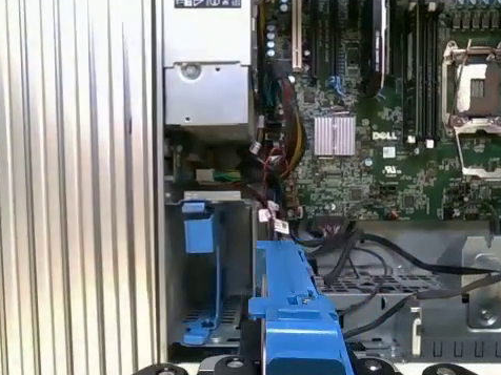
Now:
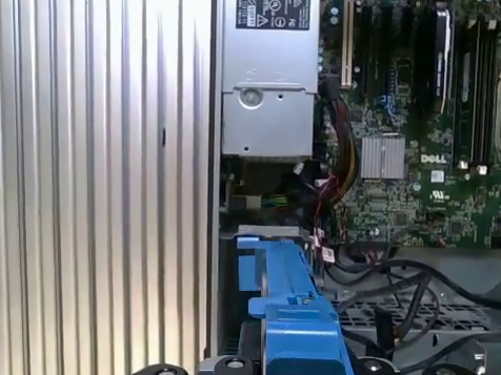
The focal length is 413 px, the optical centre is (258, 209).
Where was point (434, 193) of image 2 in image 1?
[386, 168]
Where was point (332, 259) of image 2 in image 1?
[285, 231]
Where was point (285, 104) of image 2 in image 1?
[222, 76]
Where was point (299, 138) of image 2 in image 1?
[235, 106]
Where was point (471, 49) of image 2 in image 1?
[412, 30]
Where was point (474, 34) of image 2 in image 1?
[414, 15]
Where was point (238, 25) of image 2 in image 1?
[176, 5]
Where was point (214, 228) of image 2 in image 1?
[159, 193]
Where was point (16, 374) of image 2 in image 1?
out of view
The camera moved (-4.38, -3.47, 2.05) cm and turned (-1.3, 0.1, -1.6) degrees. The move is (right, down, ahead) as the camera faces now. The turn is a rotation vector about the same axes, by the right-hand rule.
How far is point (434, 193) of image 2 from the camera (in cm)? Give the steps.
Same point in image 1: (386, 168)
Lens distortion: small
Without the rotation = (386, 168) rotated by (1.3, -0.1, 1.6) degrees = (387, 162)
Shift in x = 387 − 434 = -47 px
Pixels from centre = 387 − 258 = 129 px
Depth = (focal length × move right − pixels from centre × move ahead) / shift = (413 × (-4.38) − 129 × 2.05) / (-47) = (-1808.94 − 264.45) / (-47) = -2073.39 / (-47) = 44.1 cm
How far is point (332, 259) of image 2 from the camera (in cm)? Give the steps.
Same point in image 1: (285, 231)
Lens distortion: small
Without the rotation = (285, 231) rotated by (1.3, -0.1, 1.6) degrees = (284, 222)
Shift in x = 284 − 332 = -48 px
Pixels from centre = 284 − 258 = 26 px
Depth = (focal length × move right − pixels from centre × move ahead) / shift = (413 × (-4.38) − 26 × 2.05) / (-48) = (-1808.94 − 53.3) / (-48) = -1862.24 / (-48) = 38.8 cm
